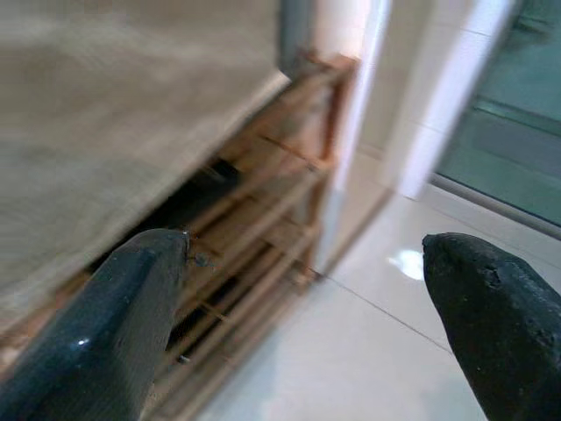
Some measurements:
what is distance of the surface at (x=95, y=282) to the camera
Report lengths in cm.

6.6 centimetres

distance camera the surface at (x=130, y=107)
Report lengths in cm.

24.1 centimetres

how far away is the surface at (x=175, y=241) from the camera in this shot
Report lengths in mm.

88 millimetres

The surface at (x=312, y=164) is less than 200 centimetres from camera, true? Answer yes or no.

yes

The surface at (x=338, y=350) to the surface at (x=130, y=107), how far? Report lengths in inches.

30.8 inches

